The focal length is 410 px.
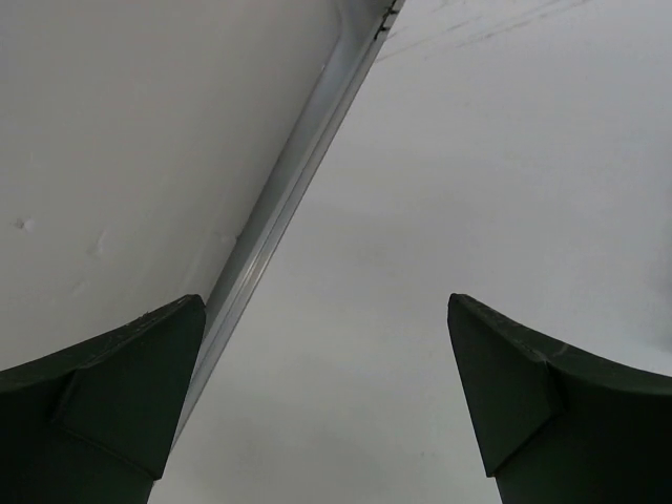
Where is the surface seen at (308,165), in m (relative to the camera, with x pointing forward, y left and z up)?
(0.456, 0.034, 0.102)

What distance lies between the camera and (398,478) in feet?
0.952

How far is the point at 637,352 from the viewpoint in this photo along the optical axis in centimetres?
27.2

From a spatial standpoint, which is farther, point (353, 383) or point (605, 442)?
point (353, 383)

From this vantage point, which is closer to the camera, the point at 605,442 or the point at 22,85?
the point at 605,442

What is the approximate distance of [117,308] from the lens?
1.259 ft

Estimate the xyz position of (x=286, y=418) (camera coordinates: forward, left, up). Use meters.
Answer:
(0.337, 0.043, -0.132)

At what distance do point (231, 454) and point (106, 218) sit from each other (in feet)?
0.740

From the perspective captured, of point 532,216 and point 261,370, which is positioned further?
point 261,370

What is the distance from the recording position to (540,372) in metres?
0.081

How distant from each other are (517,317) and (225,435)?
25.8cm

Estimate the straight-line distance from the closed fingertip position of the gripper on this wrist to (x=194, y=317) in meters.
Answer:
0.045

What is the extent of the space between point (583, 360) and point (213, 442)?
33.8cm

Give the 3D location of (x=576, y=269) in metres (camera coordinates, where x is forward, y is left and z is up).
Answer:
(0.306, -0.179, -0.009)

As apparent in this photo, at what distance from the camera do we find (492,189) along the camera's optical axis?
14.07 inches

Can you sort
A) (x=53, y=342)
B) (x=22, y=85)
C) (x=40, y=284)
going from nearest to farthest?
1. (x=22, y=85)
2. (x=40, y=284)
3. (x=53, y=342)

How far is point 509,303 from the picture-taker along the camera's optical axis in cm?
31.3

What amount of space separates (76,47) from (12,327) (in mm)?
213

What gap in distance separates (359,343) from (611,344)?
181mm

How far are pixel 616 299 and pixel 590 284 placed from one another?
1.9cm

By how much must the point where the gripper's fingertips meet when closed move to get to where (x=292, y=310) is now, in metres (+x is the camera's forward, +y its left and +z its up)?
(0.228, 0.037, -0.032)

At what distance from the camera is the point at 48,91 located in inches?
11.29

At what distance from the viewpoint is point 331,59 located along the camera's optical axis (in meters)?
0.610

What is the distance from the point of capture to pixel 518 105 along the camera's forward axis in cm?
38.4

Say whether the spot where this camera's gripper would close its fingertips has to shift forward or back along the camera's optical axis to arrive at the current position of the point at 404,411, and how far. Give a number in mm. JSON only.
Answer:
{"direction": "forward", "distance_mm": 158}

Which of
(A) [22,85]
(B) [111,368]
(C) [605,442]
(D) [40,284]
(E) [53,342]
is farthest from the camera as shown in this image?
(E) [53,342]

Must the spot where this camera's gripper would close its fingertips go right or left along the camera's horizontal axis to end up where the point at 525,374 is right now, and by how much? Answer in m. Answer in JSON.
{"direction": "right", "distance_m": 0.046}
